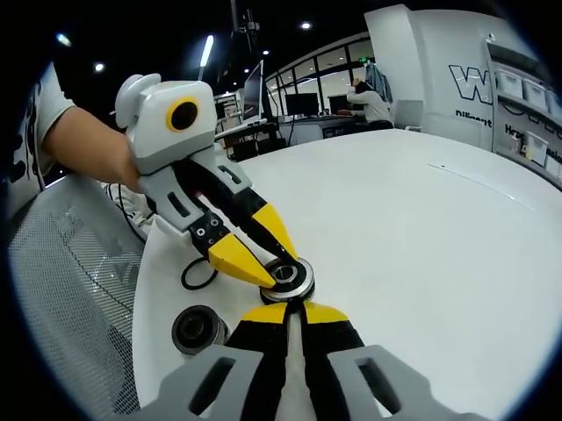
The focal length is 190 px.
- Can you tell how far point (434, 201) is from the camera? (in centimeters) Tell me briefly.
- I'd say 20.6 centimeters.
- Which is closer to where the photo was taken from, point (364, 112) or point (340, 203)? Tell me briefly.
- Point (340, 203) is nearer.
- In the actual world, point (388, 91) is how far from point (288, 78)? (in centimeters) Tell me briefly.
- 320.9 centimeters
